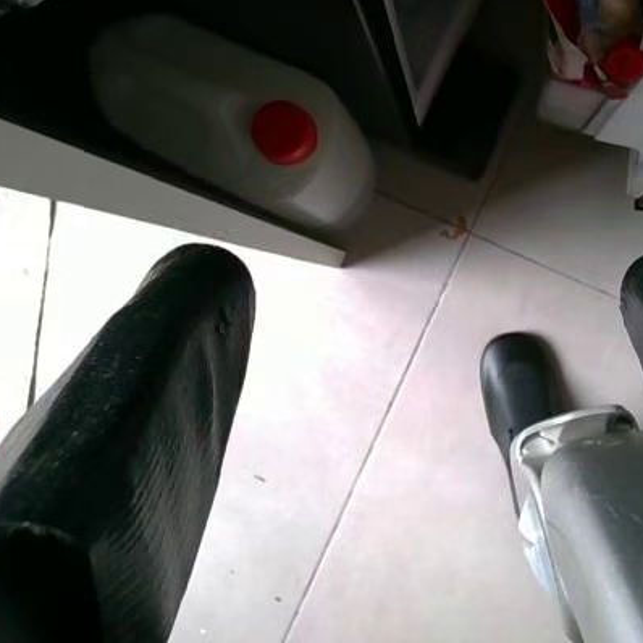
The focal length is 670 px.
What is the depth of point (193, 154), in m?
0.46
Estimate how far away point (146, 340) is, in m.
0.07
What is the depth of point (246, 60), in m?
0.44
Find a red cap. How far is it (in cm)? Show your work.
Position in the image: (285, 133)
Endpoints: (251, 133), (317, 133)
Apparent size = 317 − 251 = 66 px
True size ≈ 4.3 cm
Distance from the camera = focal length × true size ÷ apparent size = 670 × 4.3 ÷ 66 = 43.7 cm
